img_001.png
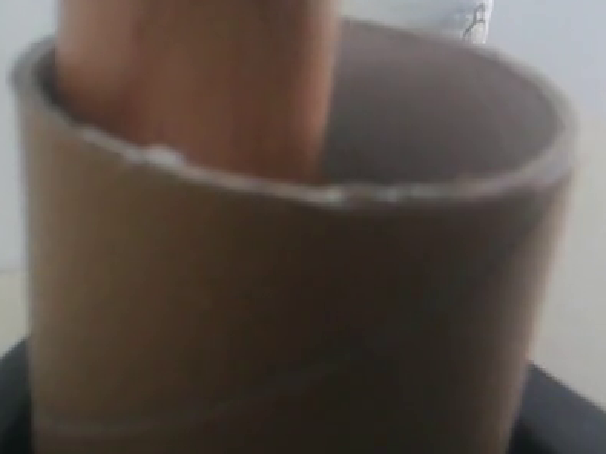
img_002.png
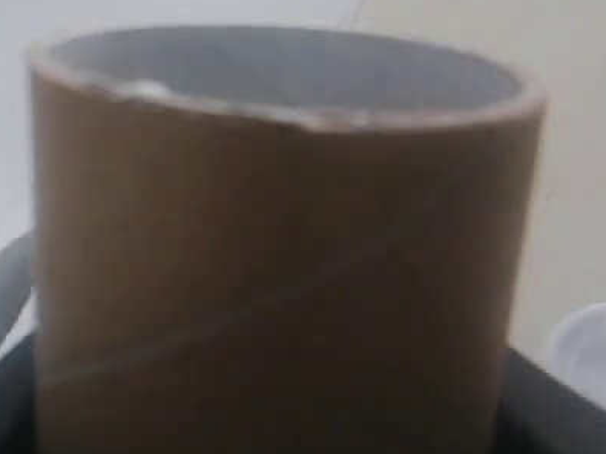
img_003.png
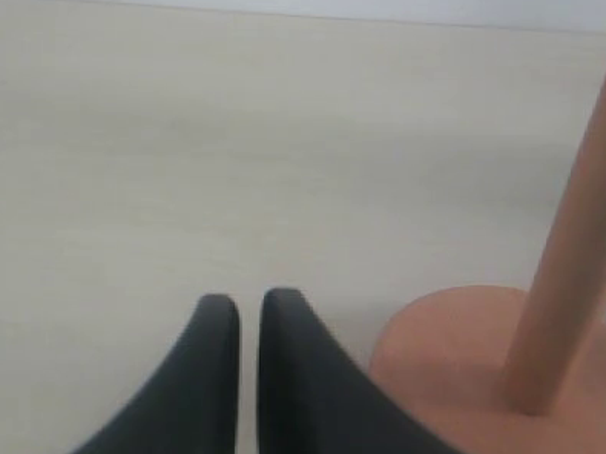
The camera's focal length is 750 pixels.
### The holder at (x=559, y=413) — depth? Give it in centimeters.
30.1 cm

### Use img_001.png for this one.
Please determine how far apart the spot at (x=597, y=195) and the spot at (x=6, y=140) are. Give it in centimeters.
54.0 cm

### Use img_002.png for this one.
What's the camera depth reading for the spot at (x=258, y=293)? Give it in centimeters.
7.5 cm

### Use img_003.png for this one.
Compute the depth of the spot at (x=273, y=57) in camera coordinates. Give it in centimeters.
59.8 cm

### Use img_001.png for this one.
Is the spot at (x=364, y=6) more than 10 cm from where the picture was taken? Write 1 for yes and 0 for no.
1

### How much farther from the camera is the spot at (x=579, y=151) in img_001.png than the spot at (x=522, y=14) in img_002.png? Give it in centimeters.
32.7 cm

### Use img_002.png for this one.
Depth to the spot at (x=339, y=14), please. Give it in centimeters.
59.9 cm

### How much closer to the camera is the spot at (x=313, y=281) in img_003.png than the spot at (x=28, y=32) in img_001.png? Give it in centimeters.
7.5 cm

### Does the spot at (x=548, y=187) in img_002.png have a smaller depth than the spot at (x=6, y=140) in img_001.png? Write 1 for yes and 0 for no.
1

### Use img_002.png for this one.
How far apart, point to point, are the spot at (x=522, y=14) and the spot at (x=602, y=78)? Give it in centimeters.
8.4 cm

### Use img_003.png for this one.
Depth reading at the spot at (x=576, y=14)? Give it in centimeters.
66.2 cm

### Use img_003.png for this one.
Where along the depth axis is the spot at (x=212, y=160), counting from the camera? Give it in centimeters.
47.5 cm

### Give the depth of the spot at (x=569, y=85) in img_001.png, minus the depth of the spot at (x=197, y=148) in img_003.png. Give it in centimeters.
37.1 cm

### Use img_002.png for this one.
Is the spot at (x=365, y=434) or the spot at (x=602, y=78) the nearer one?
the spot at (x=365, y=434)

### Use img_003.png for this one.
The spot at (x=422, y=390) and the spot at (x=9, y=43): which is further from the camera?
the spot at (x=9, y=43)

